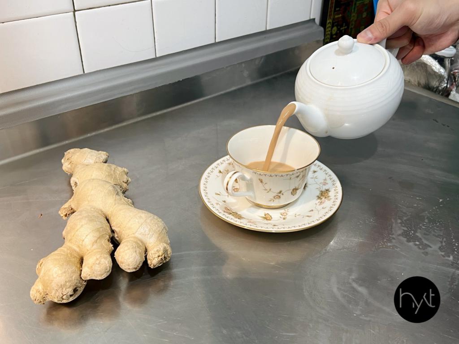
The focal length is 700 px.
The white ceramic teapot seen at (x=347, y=89) is how far from the floral teacup seen at (x=270, y=181)? Write numbers in words. -> One hundred nineteen millimetres.
how far away is the ginger root seen at (x=97, y=230) from the camera in this shot
Write numbers in words. -> Six hundred thirty millimetres.
If I'm looking through this camera, how far away is the spot at (x=161, y=93)? Write numbers in words. -> Eight hundred eighty-four millimetres.
please estimate depth for the floral saucer seen at (x=279, y=218)
Write numbers in words. -> Six hundred ninety-nine millimetres.
For this image, determine the depth of the floral teacup seen at (x=270, y=181). Write numbers in words. -> Six hundred eighty-three millimetres.
Depth of the teapot lid seen at (x=347, y=63) from the viewer? Write numbers in words. -> Six hundred ninety-eight millimetres.
